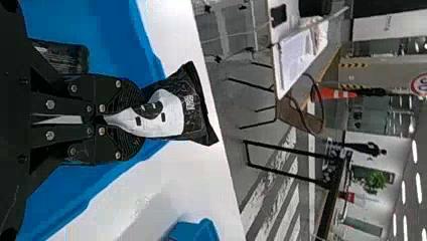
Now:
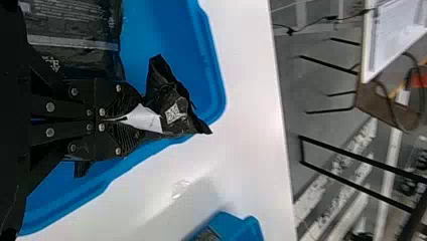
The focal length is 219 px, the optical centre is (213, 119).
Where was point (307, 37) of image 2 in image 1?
[232, 62]
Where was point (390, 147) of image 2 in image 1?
[309, 149]
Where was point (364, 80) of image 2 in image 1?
[279, 96]
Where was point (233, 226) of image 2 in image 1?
[191, 231]
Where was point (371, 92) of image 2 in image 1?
[286, 106]
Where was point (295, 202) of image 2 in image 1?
[241, 211]
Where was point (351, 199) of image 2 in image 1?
[287, 200]
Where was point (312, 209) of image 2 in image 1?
[256, 216]
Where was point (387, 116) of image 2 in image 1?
[300, 124]
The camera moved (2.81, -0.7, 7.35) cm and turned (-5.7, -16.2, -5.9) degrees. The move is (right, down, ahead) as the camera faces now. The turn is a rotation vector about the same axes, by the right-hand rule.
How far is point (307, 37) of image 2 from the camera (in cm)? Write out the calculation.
Same point in image 1: (232, 62)
Lens distortion: small
Corrected for the turn = (232, 62) rotated by (5.7, 16.2, 5.9) degrees = (307, 39)
Parallax in y = 39 − 37 = 2 px, too small to triangulate
Estimated depth ≈ 172.8 cm
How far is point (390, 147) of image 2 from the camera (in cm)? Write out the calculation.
Same point in image 1: (309, 149)
Lens distortion: small
Corrected for the turn = (309, 149) rotated by (5.7, 16.2, 5.9) degrees = (390, 145)
Parallax in y = 145 − 147 = -2 px, too small to triangulate
Estimated depth ≈ 414.0 cm
